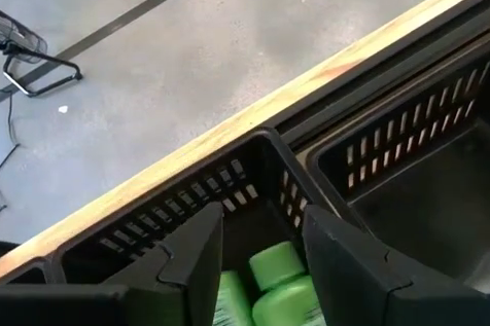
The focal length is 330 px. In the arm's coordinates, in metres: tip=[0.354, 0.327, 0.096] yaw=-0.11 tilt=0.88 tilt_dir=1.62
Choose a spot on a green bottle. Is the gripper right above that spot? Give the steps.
Green bottle: pixel (287, 316)
Where the gripper would land: (274, 258)
Error right in the image ≈ 0.004 m
Error up in the image ≈ -0.024 m
Image right, in the arm's axes = (cos(yaw), sin(yaw)) = (cos(-0.11), sin(-0.11)) = (0.994, -0.110)
Image up, in the arm's axes = (-sin(yaw), cos(yaw)) = (0.110, 0.994)
Move = error right · image right + error up · image up = 0.004 · (0.994, -0.110) + (-0.024) · (0.110, 0.994) = (0.001, -0.024) m
Target = tip + move = (0.354, 0.327) + (0.001, -0.024) = (0.355, 0.303) m
Distance to move = √(0.001² + (-0.024)²) = 0.024 m
Lined up (within 0.02 m)? 0.024 ≥ 0.02, so no
